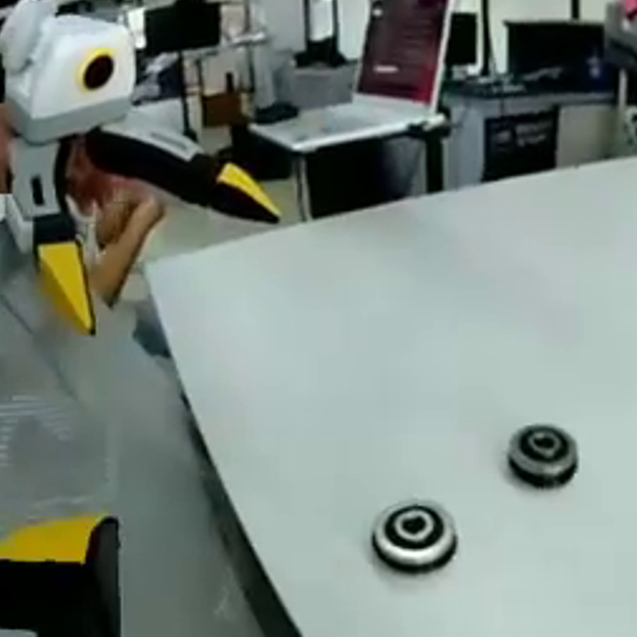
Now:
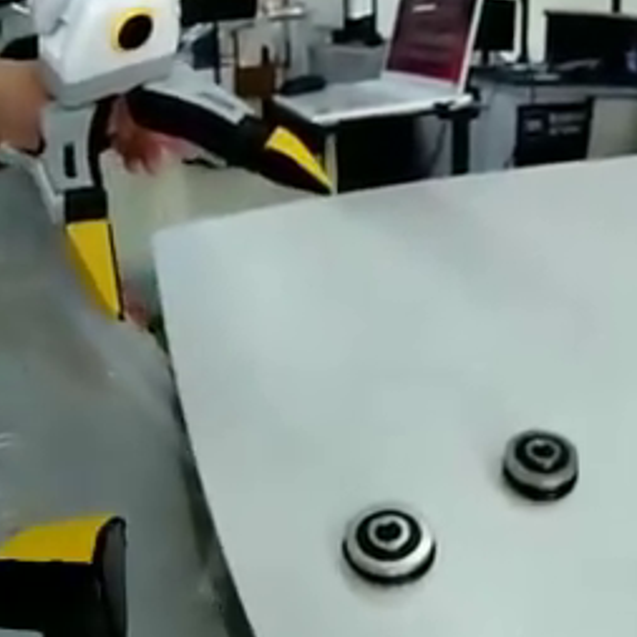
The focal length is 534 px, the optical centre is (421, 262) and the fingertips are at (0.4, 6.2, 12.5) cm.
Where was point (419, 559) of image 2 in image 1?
[442, 548]
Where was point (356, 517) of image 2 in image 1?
[383, 513]
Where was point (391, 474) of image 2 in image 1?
[404, 472]
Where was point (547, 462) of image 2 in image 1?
[549, 452]
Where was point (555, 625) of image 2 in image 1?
[572, 600]
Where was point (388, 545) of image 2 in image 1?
[414, 536]
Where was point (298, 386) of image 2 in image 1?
[308, 398]
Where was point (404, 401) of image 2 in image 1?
[410, 406]
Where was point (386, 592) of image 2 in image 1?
[414, 580]
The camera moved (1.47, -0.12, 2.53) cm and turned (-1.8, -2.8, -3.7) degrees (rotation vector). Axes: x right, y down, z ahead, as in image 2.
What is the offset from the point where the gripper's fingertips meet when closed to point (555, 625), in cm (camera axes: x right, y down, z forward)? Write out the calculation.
In image 1: (572, 600)
Lens distortion: too large to triangulate
Depth by eye ≈ 19.7 cm
Right of the camera ≈ 6.1 cm
Down from the camera ≈ 16.5 cm
From the fingertips = (right, down, depth) − fingertips = (6.1, 16.5, 19.7) − (0.4, 6.2, 12.5) = (5.7, 10.3, 7.2) cm
Would the fingertips close on that exact spot? no
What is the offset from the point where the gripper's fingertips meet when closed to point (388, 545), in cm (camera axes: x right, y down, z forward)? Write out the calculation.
In image 1: (414, 536)
Lens distortion: large, but it has little effect on this depth
With the camera's turn undone = (414, 536) rotated by (1.8, 2.8, 3.7) degrees = (423, 515)
Parallax in x = 423 − 388 = 35 px
Pixels from centre = 423 − 421 = 2 px
Depth = (focal length × move right − pixels from centre × move ahead) / parallax = (534 × 1.47 − 2 × 2.53) / 35 = (784.98 − 5.06) / 35 = 779.92 / 35 = 22.3 cm
Right of the camera ≈ -1.5 cm
Down from the camera ≈ 13.1 cm
From the fingertips = (right, down, depth) − fingertips = (-1.5, 13.1, 22.3) − (0.4, 6.2, 12.5) = (-1.9, 6.9, 9.8) cm
Would the fingertips close on that exact spot? no
